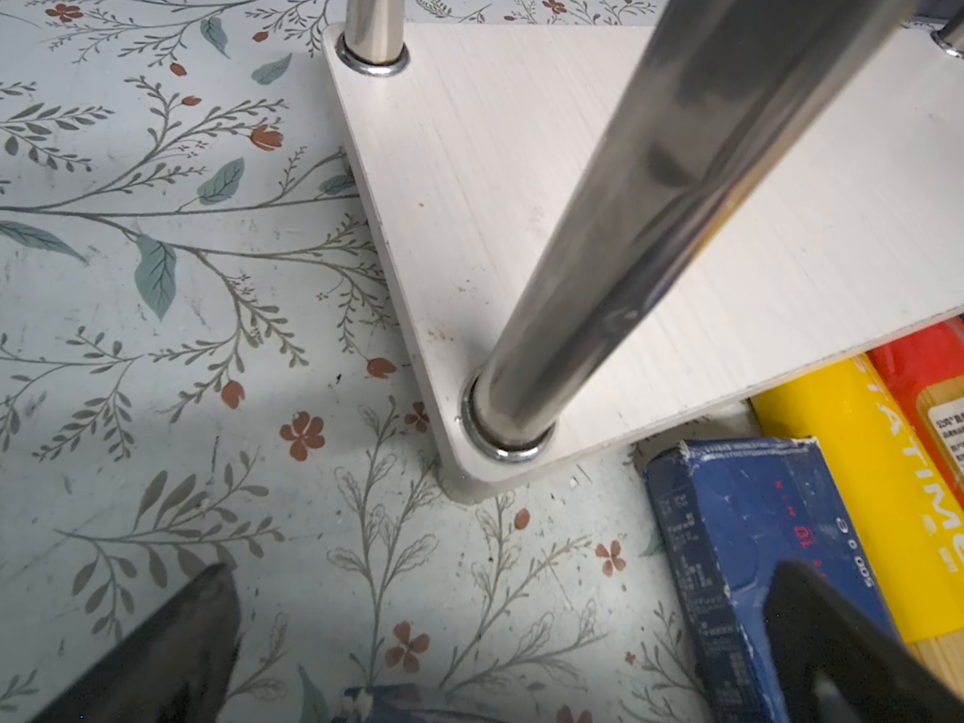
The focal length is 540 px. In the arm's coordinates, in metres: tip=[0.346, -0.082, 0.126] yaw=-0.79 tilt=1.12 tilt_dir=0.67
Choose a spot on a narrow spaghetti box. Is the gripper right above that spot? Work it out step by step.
Narrow spaghetti box: at (748, 552)
Where the gripper would land: (420, 653)
Offset right in the image ≈ 0.112 m
Offset up in the image ≈ 0.027 m
Image right, in the arm's axes = (cos(yaw), sin(yaw)) = (cos(-0.79), sin(-0.79)) = (0.704, -0.710)
Image up, in the arm's axes = (-sin(yaw), cos(yaw)) = (0.710, 0.704)
Move = offset right × image right + offset up × image up = 0.112 × (0.704, -0.710) + 0.027 × (0.710, 0.704) = (0.098, -0.061) m
Goal = tip + move = (0.346, -0.082) + (0.098, -0.061) = (0.444, -0.143) m
Distance to move = √(0.098² + (-0.061)²) = 0.115 m
Lined up (within 0.02 m)? 0.115 ≥ 0.02, so no
